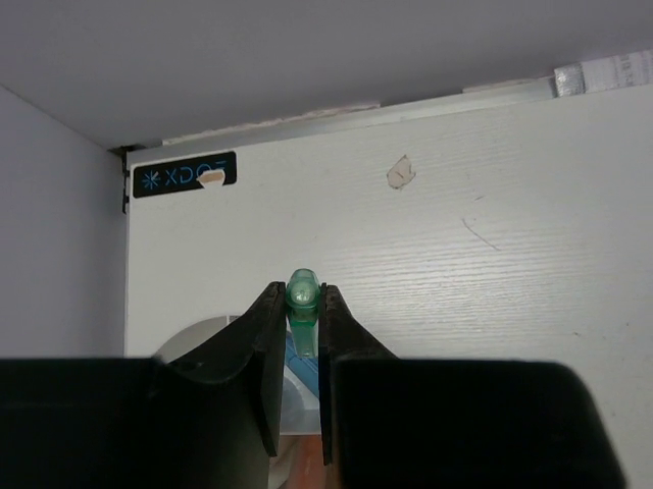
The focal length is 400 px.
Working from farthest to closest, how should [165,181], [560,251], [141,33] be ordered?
1. [165,181]
2. [560,251]
3. [141,33]

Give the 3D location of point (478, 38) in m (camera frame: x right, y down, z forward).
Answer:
(0.128, -0.169, 0.318)

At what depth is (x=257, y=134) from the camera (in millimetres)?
402

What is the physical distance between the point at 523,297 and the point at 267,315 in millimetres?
277

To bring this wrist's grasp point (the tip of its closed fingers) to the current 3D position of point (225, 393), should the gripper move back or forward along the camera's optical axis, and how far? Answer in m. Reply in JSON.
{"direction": "back", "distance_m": 0.096}

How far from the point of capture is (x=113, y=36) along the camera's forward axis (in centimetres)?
28.2

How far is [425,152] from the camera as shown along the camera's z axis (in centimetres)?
35.8

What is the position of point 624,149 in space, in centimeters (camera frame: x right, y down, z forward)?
(25.3, -8.2, 32.8)

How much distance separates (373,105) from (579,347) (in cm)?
27.8

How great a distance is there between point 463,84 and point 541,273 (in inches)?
7.49

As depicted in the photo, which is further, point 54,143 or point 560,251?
point 54,143

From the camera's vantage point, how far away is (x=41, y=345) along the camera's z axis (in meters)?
0.33

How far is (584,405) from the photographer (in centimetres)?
3.2

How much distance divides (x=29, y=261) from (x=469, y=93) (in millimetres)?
417

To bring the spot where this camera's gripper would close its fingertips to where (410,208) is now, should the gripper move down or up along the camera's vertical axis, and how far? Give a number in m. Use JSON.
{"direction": "up", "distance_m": 0.052}

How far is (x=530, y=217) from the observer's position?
0.33 meters

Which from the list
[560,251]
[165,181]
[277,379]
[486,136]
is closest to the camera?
[277,379]

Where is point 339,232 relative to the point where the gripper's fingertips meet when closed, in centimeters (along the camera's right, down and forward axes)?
(2.4, -3.1, 20.9)

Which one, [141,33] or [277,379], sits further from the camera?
[141,33]

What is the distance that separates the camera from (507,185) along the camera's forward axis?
13.36 inches

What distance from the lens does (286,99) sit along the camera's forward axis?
37.9 centimetres

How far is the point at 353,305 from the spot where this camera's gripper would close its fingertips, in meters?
0.20

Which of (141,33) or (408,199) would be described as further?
(408,199)

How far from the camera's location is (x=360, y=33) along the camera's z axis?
30.3 cm

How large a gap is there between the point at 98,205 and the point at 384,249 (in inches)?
11.70

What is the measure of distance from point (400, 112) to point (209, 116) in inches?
7.39

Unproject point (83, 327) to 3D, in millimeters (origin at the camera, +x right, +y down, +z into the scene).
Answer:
(-221, 74, 372)
